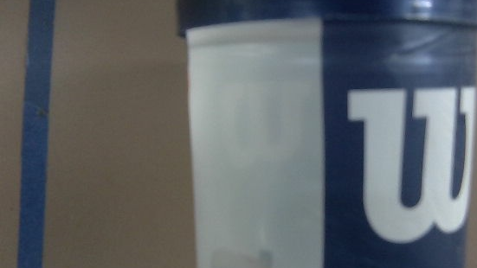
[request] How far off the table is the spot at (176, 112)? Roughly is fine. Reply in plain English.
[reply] Its height is 0 cm.
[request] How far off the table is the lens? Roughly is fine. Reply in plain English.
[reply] It's 19 cm up.
